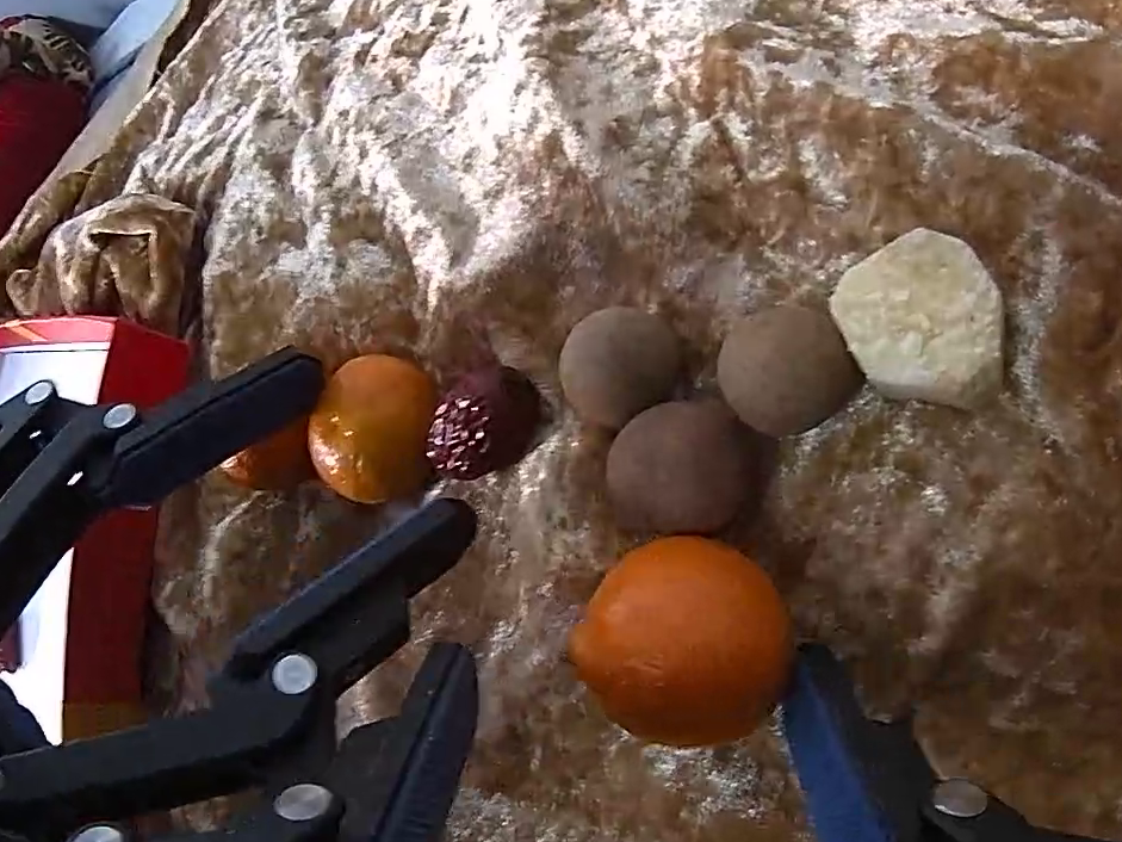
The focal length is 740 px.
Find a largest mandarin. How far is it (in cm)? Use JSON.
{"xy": [681, 643], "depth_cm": 10.7}
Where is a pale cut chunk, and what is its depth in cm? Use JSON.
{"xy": [919, 309], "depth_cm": 10.4}
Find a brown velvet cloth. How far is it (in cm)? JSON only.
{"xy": [582, 41], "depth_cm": 15.5}
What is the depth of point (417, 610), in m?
0.160
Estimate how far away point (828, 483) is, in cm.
12.0
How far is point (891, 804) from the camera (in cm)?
7.6
